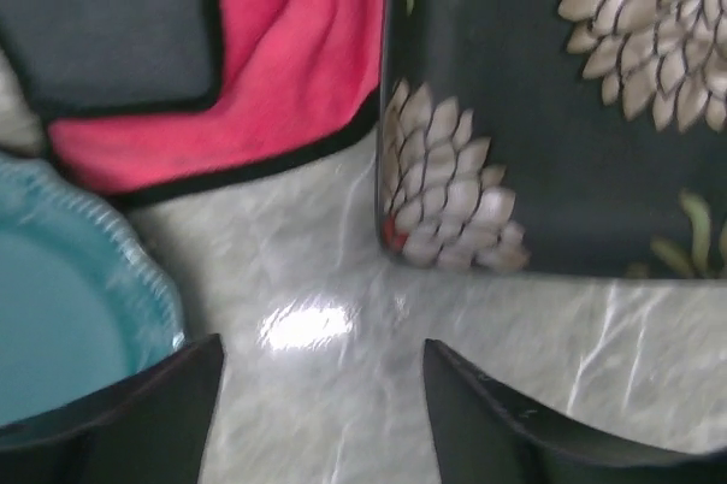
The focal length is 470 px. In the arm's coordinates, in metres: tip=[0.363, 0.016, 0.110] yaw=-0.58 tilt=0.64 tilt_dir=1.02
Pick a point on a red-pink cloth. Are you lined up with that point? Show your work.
Red-pink cloth: pixel (300, 57)
Where the gripper would land if it went straight down: (334, 280)
Gap right in the image ≈ -0.016 m
Gap up in the image ≈ 0.105 m
Image right, in the arm's axes = (cos(yaw), sin(yaw)) = (cos(-0.58), sin(-0.58)) = (0.836, -0.548)
Image up, in the arm's axes = (-sin(yaw), cos(yaw)) = (0.548, 0.836)
Move = gap right * image right + gap up * image up = -0.016 * (0.836, -0.548) + 0.105 * (0.548, 0.836) = (0.044, 0.097) m
Goal = tip + move = (0.363, 0.016) + (0.044, 0.097) = (0.407, 0.113) m
Distance to move = sqrt(0.044^2 + 0.097^2) = 0.107 m
Lined up (within 0.02 m)? 0.107 >= 0.02, so no
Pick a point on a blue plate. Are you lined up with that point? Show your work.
Blue plate: pixel (68, 310)
Where the gripper would land if it went straight down: (334, 280)
Gap right in the image ≈ -0.136 m
Gap up in the image ≈ -0.014 m
Image right, in the arm's axes = (cos(yaw), sin(yaw)) = (cos(-0.58), sin(-0.58)) = (0.836, -0.548)
Image up, in the arm's axes = (-sin(yaw), cos(yaw)) = (0.548, 0.836)
Move = gap right * image right + gap up * image up = -0.136 * (0.836, -0.548) + (-0.014) * (0.548, 0.836) = (-0.121, 0.063) m
Goal = tip + move = (0.363, 0.016) + (-0.121, 0.063) = (0.242, 0.079) m
Distance to move = sqrt((-0.121)^2 + 0.063^2) = 0.136 m
Lined up (within 0.02 m)? 0.136 >= 0.02, so no
